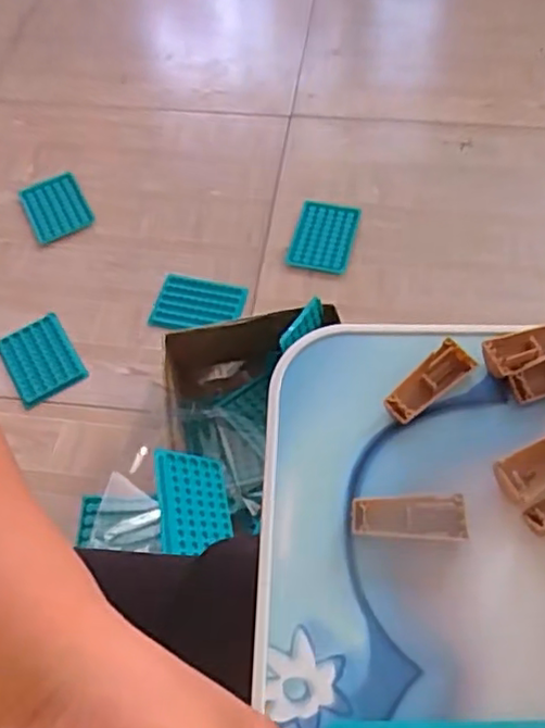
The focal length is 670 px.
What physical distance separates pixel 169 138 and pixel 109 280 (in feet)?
1.047

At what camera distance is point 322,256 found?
1051 millimetres

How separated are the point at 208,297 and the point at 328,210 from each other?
0.823 feet

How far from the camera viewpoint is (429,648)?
0.284m

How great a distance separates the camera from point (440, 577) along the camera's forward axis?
295 millimetres

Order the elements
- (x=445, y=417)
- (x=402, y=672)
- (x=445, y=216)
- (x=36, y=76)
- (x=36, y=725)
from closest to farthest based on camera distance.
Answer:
(x=36, y=725)
(x=402, y=672)
(x=445, y=417)
(x=445, y=216)
(x=36, y=76)

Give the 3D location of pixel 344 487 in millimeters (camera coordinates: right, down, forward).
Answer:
(34, 57, 317)

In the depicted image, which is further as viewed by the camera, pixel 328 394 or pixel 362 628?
pixel 328 394

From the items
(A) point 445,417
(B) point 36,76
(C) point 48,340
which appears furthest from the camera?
(B) point 36,76

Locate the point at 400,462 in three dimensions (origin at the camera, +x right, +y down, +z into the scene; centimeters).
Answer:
(6.1, 4.6, 32.1)

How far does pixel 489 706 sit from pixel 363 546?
0.077 metres

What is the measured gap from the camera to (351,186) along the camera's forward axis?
1107 millimetres

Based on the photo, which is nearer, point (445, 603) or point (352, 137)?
point (445, 603)

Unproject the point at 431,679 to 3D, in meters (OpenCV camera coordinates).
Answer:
(0.065, 0.127, 0.278)

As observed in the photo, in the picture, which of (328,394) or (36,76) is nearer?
(328,394)

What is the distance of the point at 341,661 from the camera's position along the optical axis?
0.282 m

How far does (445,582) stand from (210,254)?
0.831m

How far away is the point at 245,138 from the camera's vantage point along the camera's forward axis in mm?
1284

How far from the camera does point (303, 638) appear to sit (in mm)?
288

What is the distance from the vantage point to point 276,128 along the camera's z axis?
1266mm

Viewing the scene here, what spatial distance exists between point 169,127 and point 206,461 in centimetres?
71.0

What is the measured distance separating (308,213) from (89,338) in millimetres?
398

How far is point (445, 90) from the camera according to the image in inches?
54.28
